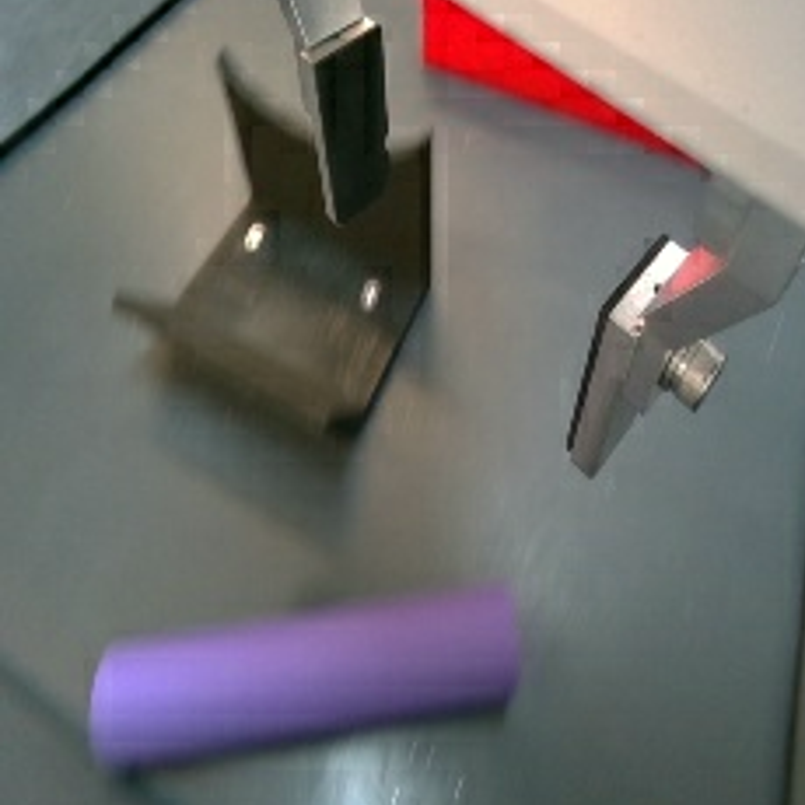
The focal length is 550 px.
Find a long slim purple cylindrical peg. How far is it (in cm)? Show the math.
Location: (183, 698)
Endpoints: (91, 711), (519, 643)
Size in pixels = √((519 - 91)² + (711 - 643)²) = 433 px
Actual size ≈ 15.0 cm
Distance from the camera = focal length × actual size / size in pixels = 550 × 15.0 / 433 = 19.1 cm
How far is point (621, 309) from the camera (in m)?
0.11
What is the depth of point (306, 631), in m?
0.20
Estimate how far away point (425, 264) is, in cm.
29.9
